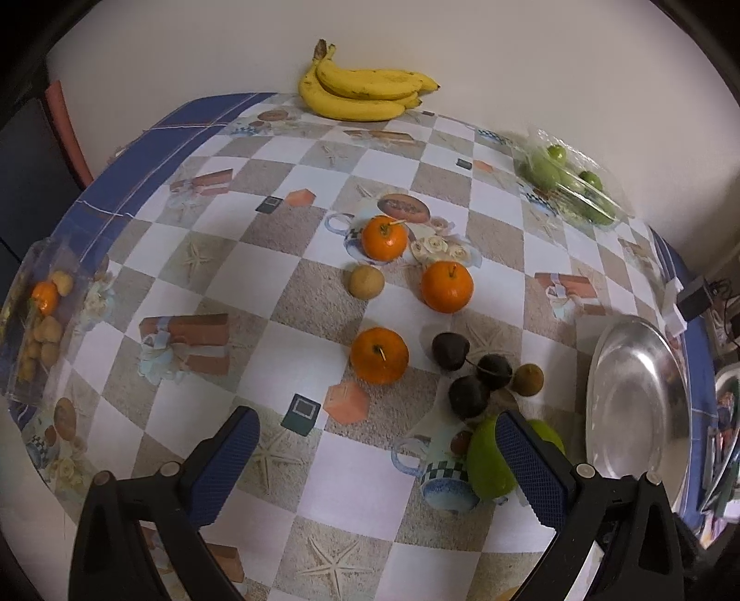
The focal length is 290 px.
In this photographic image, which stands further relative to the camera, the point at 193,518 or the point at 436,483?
the point at 436,483

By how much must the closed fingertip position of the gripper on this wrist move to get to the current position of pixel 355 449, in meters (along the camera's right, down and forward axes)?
(-0.012, 0.045, 0.041)

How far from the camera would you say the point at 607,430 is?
0.19 meters

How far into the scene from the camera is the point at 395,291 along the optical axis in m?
0.23

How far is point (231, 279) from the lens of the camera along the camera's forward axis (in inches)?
8.47

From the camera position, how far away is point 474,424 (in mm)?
186

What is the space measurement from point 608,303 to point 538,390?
0.18 meters

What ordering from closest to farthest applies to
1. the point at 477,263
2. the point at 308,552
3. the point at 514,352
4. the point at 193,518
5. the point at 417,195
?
the point at 193,518 → the point at 308,552 → the point at 514,352 → the point at 477,263 → the point at 417,195

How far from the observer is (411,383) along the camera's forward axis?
0.640ft

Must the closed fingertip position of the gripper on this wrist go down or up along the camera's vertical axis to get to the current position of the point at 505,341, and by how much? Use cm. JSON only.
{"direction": "up", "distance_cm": 2.1}

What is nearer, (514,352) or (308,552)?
(308,552)

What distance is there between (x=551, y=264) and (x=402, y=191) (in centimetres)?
17.8

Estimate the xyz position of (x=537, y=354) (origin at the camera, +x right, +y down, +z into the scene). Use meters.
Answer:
(0.140, 0.025, 0.215)

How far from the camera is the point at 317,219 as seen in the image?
0.817 ft

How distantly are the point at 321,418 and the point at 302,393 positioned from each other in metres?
0.02

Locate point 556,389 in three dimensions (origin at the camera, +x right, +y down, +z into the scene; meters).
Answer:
(0.155, 0.054, 0.203)

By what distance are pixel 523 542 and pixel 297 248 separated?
12.08 inches

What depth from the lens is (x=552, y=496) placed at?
6.2 cm

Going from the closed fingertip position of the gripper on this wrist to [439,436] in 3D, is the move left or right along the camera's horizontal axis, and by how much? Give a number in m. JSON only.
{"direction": "right", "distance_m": 0.044}

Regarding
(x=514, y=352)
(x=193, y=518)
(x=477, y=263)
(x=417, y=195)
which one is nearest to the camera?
(x=193, y=518)

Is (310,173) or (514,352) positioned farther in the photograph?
(310,173)

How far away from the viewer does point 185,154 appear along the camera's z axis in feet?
0.95

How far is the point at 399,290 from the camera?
226mm

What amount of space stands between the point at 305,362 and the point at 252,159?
0.883ft

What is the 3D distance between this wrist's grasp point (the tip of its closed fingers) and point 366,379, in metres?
0.05

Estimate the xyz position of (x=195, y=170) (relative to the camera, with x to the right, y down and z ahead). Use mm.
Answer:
(-233, -201, 274)

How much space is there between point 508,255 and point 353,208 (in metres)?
0.16
